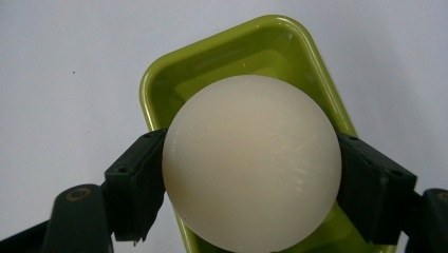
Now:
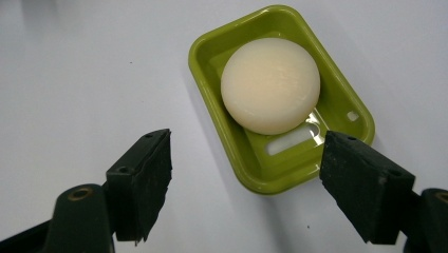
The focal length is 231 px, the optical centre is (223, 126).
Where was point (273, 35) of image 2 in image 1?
[267, 54]
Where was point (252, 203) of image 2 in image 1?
out of view
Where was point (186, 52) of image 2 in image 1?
[149, 62]
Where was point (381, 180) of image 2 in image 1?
on the gripper
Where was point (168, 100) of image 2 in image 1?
[123, 132]
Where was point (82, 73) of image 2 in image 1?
[12, 81]
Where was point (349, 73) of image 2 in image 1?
[367, 114]
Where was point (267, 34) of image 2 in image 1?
[260, 52]
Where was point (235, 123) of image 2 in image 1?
hidden
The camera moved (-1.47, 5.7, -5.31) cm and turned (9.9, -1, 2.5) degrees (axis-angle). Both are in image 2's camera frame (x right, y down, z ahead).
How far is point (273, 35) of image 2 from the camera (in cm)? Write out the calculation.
Same point in image 1: (267, 54)
Lens distortion: small
Corrected for the turn = (267, 54) rotated by (-9.9, 1, -2.5) degrees = (267, 94)
Parallax in y = 94 - 35 = 59 px
Pixels from centre = 94 - 126 = -32 px
Depth = (focal length * move down - pixels from centre * move ahead) / parallax = (231 * 5.7 - (-32) * (-5.31)) / 59 = (1316.7 - 169.92) / 59 = 1146.78 / 59 = 19.4 cm
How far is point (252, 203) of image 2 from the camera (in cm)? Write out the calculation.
Same point in image 1: out of view, so can't triangulate
Depth by eye ~ 16.9 cm
